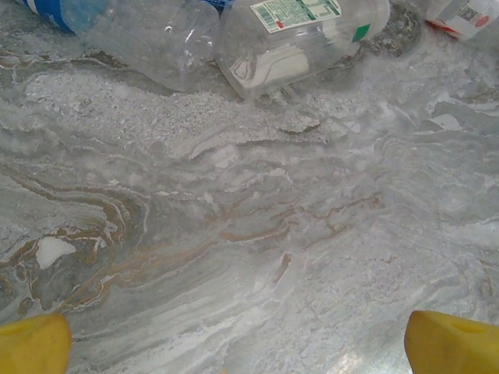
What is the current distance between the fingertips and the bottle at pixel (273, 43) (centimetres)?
Right now, the bottle at pixel (273, 43) is 20.6 centimetres from the gripper tips.
